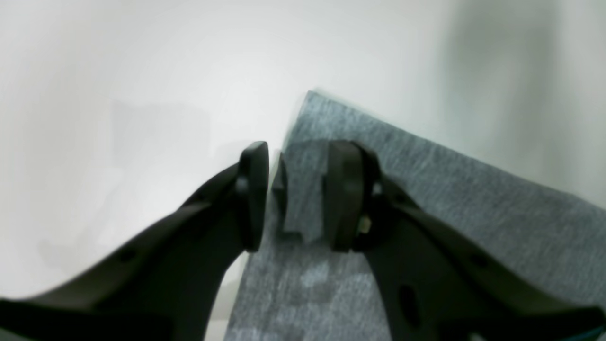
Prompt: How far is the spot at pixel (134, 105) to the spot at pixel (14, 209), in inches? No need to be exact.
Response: 4 inches.

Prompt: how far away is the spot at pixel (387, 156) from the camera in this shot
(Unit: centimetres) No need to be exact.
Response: 14 centimetres.

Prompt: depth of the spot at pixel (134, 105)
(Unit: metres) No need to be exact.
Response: 0.14 metres.

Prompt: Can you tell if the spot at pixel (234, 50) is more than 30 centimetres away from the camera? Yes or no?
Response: No.

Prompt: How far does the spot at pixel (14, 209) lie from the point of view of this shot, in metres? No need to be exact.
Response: 0.15 metres.

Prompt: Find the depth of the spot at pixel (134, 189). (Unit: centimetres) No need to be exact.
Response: 15 centimetres.

